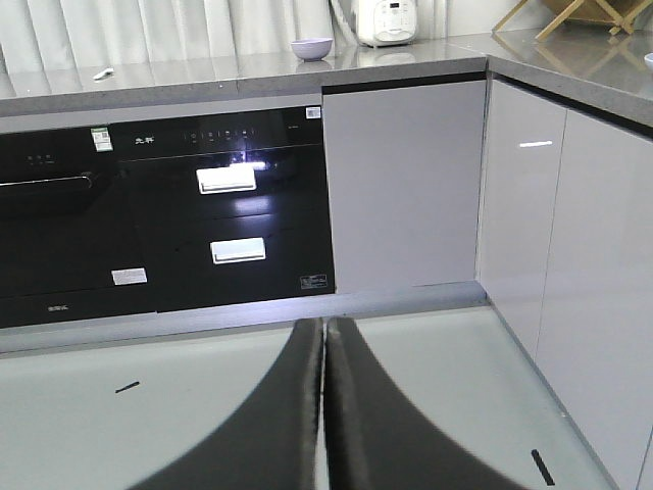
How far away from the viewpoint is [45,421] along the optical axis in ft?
4.661

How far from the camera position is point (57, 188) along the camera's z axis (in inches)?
57.44

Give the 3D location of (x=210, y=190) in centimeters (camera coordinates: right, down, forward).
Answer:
(-34.0, -11.8, 151.8)

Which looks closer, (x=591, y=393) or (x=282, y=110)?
(x=591, y=393)

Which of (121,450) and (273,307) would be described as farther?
(273,307)

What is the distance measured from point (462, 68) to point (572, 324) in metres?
0.723

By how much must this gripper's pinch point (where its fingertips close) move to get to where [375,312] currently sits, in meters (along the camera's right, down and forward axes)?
(0.172, 0.255, 1.640)

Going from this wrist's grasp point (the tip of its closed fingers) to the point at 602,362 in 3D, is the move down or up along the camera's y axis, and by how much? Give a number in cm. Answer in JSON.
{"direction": "down", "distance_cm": 22.5}

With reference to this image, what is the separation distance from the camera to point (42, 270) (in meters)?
1.584

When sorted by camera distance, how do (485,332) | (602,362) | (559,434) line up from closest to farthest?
(602,362), (559,434), (485,332)

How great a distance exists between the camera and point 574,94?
38.87 inches

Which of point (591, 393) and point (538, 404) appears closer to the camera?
point (591, 393)

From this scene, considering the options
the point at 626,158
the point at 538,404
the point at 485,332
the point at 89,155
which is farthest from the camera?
the point at 485,332

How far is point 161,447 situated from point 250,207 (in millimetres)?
688

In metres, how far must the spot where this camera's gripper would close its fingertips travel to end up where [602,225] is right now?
0.970

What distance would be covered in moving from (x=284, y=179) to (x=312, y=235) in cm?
20.6

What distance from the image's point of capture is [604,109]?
902 mm

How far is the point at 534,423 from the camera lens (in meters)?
1.283

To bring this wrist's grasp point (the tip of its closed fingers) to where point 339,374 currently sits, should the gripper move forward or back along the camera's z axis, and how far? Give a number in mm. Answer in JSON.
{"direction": "back", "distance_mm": 27}

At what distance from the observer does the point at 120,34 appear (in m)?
1.899

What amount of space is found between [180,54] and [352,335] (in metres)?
2.052

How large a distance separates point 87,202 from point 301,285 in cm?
69.2

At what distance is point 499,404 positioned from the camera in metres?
1.345

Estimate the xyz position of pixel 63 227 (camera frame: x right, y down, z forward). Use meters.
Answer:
(-0.774, -0.009, 1.529)

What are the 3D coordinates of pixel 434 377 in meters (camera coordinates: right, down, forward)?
(0.307, 0.417, 1.461)

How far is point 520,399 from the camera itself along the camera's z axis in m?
1.354

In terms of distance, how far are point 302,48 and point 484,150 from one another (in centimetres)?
62.2
